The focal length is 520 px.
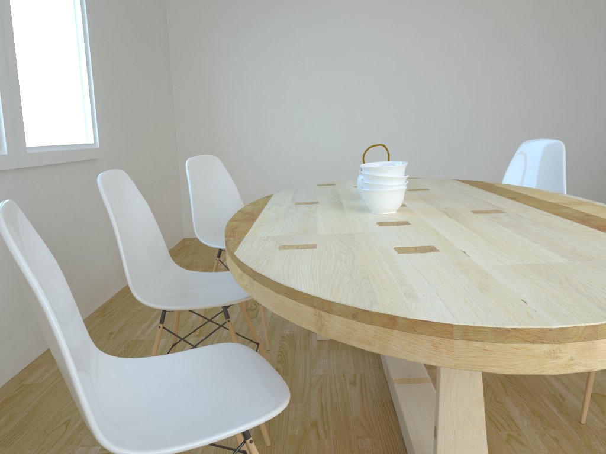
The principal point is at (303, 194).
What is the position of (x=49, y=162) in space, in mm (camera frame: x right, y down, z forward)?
(-1248, -156, 2578)

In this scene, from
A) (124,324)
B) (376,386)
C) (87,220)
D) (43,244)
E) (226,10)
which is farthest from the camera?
(226,10)

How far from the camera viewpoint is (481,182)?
7.80 ft

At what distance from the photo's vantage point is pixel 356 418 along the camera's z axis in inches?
71.5

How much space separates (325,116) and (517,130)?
1846mm

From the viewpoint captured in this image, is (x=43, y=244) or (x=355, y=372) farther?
(x=355, y=372)

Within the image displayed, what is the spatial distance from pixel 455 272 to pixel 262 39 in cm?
439

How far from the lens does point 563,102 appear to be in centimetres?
499

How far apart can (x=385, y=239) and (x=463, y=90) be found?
4.10 meters

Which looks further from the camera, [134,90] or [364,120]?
[364,120]

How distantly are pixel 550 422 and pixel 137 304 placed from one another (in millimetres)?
2356

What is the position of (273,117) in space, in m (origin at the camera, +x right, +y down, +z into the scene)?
(-0.28, -0.74, 5.07)

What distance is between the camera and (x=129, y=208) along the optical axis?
6.13ft

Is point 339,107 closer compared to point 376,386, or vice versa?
point 376,386

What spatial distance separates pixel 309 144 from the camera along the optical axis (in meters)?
5.10

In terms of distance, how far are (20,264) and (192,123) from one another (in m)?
4.40

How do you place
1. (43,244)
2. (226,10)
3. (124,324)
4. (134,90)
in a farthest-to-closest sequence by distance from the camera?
(226,10), (134,90), (124,324), (43,244)

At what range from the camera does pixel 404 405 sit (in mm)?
1708

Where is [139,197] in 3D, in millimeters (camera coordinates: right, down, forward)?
(-606, 12, 1940)

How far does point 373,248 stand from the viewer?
119 cm

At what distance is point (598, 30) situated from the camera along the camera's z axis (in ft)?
16.1

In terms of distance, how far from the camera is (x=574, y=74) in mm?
4956

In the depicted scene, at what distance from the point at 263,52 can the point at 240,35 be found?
0.27m
